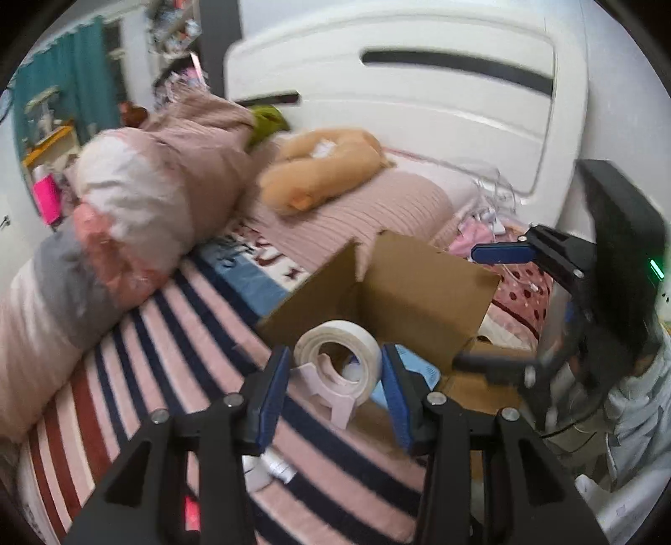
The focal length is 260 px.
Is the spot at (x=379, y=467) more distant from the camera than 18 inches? No
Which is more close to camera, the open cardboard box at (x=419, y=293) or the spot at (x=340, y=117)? The open cardboard box at (x=419, y=293)
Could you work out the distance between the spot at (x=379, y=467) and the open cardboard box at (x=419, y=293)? Roughly 8.4 inches
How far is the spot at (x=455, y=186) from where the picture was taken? Roughly 18.9 inches
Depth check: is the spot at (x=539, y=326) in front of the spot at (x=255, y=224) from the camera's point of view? Yes
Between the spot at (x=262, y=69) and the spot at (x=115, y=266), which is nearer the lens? The spot at (x=115, y=266)
